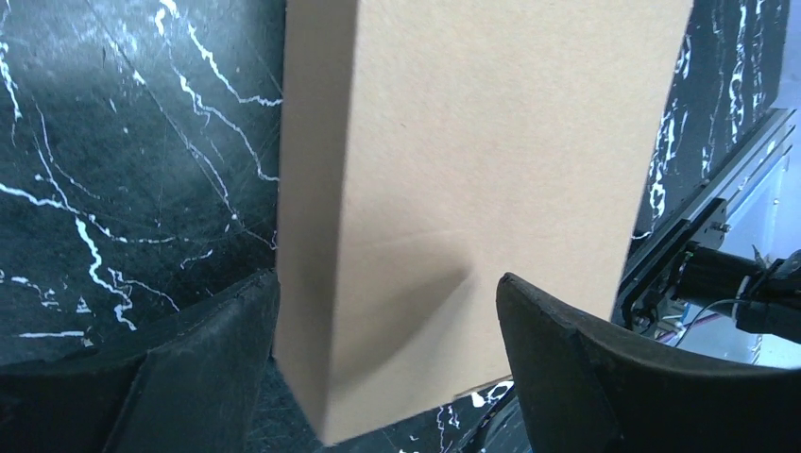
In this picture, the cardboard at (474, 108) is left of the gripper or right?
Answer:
right
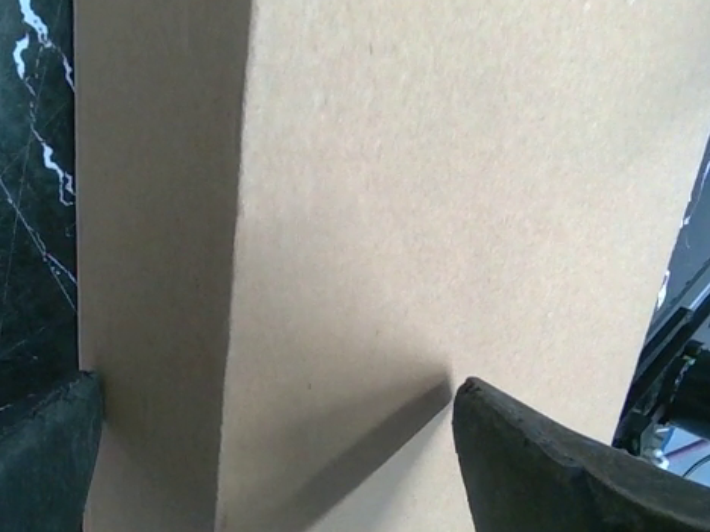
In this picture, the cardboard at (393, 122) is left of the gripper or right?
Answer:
right
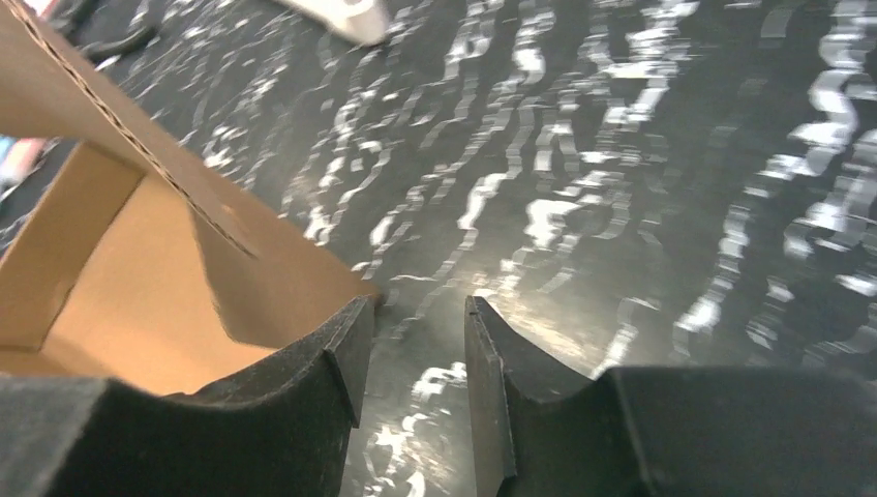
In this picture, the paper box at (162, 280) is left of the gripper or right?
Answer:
left
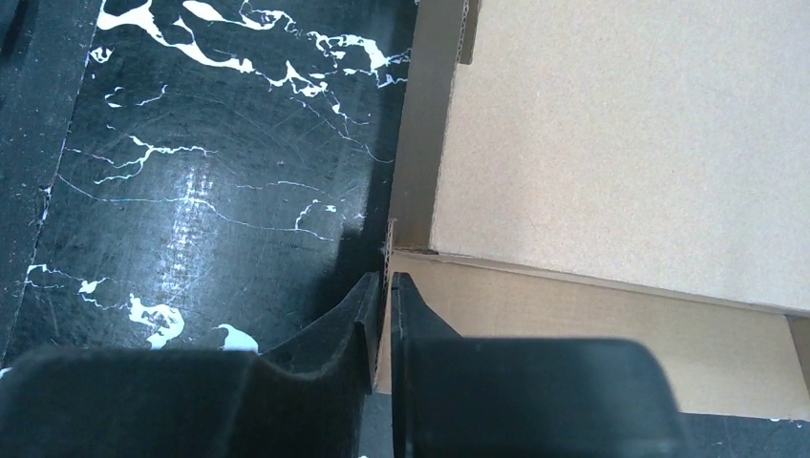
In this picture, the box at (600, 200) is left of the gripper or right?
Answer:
right
